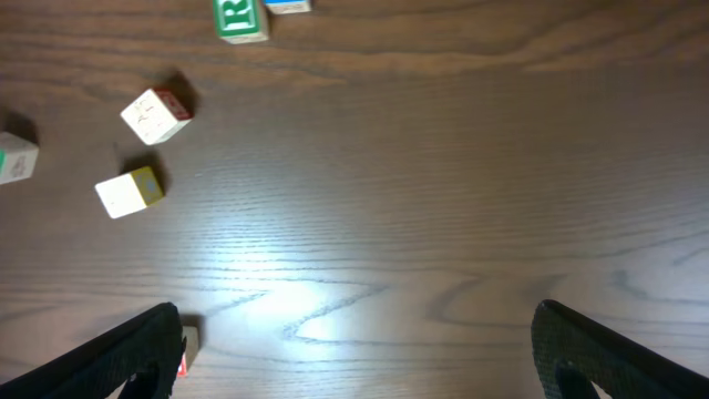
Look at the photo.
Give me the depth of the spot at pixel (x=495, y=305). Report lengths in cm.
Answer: 33.7 centimetres
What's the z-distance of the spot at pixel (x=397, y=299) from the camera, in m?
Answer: 0.336 metres
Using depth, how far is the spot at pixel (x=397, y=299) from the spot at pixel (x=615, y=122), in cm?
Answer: 23.9 centimetres
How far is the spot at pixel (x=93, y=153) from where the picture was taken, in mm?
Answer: 298 millimetres
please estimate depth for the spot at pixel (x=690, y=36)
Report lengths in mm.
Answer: 277 millimetres
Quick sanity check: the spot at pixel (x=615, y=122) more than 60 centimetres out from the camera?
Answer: No
